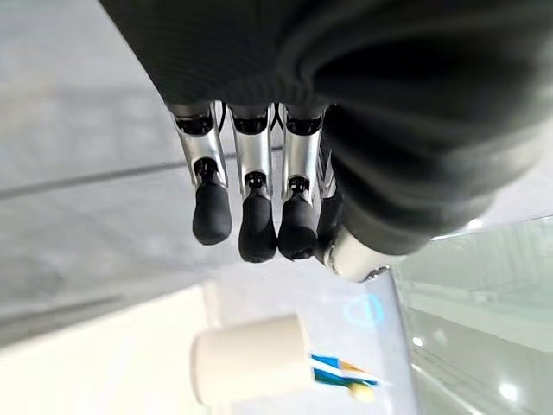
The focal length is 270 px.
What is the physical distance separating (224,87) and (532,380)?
2.325 ft

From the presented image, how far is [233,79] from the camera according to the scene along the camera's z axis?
64 millimetres

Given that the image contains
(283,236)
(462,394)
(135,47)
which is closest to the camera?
(135,47)

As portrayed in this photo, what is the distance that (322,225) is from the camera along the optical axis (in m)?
0.128

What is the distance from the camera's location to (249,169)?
5.66 inches

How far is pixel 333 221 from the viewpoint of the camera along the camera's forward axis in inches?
4.72

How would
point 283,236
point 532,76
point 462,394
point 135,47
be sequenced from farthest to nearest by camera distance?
point 462,394
point 283,236
point 135,47
point 532,76

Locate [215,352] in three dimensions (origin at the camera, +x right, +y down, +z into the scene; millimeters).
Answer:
(-73, 141, 296)

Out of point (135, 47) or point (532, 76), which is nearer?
point (532, 76)

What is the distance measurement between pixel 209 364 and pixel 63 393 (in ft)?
0.643

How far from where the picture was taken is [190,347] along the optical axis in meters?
0.283

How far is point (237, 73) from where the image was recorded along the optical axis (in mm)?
62

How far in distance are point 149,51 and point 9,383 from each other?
11.9cm

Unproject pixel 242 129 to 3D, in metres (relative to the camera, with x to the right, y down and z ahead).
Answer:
(-0.019, -0.044, 0.126)

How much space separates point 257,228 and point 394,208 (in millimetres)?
78

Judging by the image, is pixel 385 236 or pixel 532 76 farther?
pixel 385 236

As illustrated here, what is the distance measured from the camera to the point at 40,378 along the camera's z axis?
4.14 inches

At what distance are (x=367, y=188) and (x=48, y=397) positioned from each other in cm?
14.5

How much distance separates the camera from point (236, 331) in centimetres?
30.2

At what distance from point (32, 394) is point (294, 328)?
9.29 inches

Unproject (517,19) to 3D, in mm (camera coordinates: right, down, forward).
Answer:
(29, -25, 33)

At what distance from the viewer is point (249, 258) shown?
131 mm

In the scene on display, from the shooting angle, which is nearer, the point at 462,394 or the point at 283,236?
the point at 283,236
